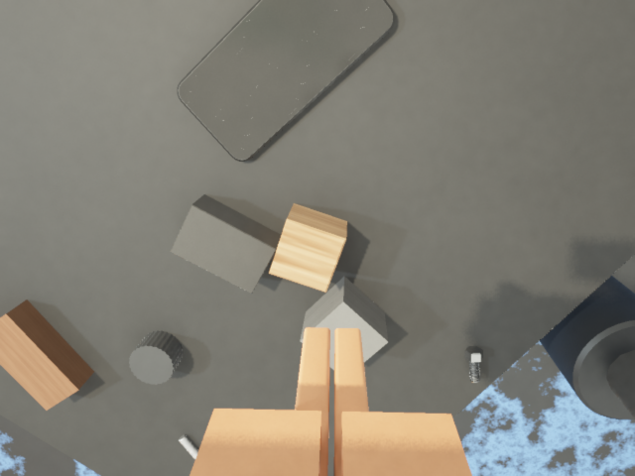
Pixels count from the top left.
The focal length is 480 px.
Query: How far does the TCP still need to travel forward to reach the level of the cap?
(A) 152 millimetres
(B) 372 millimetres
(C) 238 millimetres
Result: C
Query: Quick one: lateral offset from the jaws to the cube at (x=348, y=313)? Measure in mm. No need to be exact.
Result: 11 millimetres to the right
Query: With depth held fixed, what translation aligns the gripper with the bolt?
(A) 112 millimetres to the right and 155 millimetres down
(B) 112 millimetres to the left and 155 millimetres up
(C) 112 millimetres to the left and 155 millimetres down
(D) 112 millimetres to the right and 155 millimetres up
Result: A
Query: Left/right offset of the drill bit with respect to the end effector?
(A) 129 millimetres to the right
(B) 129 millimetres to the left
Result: B
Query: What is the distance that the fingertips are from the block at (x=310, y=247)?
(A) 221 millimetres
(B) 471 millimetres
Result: A
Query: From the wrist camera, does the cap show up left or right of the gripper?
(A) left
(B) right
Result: A
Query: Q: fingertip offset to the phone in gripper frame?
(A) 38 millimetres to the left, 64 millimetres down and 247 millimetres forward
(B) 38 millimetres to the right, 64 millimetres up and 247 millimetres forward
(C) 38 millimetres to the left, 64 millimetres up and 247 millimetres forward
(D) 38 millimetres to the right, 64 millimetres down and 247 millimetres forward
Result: C
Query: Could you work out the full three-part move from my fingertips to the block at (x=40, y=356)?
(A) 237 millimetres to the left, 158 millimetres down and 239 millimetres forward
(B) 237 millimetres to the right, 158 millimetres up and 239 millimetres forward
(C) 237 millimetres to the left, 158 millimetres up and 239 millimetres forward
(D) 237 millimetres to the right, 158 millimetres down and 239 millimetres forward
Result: A
